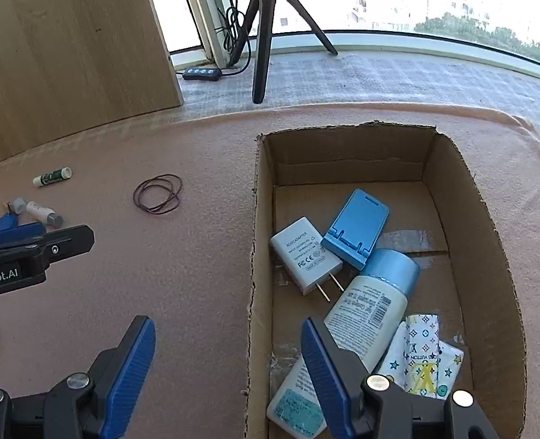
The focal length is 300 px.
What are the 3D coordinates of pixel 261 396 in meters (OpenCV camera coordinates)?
(-0.002, 0.105, 0.160)

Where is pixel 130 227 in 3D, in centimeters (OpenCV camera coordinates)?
(-14.2, 0.7, 28.9)

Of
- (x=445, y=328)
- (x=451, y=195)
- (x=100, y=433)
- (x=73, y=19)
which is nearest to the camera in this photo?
(x=100, y=433)

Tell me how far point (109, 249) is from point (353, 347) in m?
0.242

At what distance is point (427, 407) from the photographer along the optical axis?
6.7 cm

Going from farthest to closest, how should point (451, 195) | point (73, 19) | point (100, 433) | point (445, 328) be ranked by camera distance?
point (73, 19)
point (451, 195)
point (445, 328)
point (100, 433)

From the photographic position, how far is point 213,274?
0.820ft

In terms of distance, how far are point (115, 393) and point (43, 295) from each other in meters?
0.277

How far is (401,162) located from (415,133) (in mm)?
34

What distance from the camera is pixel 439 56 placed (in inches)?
17.75

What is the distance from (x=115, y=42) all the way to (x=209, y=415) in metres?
0.450

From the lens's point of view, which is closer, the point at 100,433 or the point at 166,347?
the point at 100,433

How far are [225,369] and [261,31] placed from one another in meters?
0.382

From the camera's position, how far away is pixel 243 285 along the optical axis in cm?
24.1

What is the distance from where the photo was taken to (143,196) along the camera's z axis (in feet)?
1.026

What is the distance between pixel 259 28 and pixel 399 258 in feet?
1.067

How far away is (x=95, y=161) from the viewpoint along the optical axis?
0.366m

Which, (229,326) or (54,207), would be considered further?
(54,207)

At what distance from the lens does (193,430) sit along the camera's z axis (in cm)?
17.6

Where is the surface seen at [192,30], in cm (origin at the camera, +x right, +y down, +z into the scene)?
(-12.3, -34.0, 45.7)

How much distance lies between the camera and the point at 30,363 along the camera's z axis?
0.680ft

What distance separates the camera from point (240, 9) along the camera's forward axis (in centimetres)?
38.1

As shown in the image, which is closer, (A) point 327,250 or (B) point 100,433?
(B) point 100,433
